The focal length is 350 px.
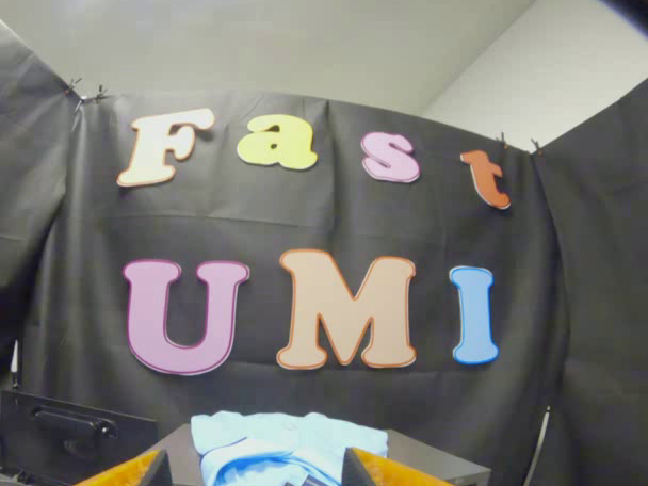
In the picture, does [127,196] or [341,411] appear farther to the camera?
[127,196]

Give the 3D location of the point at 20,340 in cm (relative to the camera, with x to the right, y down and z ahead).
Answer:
(-71.5, 22.9, 56.7)

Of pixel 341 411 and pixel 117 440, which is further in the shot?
pixel 341 411

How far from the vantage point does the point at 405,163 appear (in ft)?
3.215

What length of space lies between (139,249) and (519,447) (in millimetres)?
1176

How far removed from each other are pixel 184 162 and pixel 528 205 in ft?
3.474

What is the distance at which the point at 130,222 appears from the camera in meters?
0.787

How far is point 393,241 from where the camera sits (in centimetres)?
85.2

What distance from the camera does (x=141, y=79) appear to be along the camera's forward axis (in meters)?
1.257

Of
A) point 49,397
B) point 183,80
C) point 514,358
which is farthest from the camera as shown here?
point 183,80

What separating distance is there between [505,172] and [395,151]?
41.6 centimetres

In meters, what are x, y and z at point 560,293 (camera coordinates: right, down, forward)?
(0.744, 0.129, 0.899)

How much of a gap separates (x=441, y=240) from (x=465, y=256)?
0.080 metres

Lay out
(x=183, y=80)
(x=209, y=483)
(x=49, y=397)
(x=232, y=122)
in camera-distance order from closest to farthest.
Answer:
(x=209, y=483)
(x=49, y=397)
(x=232, y=122)
(x=183, y=80)

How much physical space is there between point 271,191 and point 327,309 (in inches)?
14.40

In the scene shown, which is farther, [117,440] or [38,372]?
[38,372]

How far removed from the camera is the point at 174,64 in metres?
1.287

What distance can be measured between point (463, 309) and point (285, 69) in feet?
4.902

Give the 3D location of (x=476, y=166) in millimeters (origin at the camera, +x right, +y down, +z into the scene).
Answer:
(499, -301, 1042)

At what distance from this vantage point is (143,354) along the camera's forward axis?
0.662 meters

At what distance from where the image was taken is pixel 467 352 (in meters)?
0.766

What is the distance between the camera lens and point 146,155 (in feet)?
2.879

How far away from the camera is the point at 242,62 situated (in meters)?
1.431
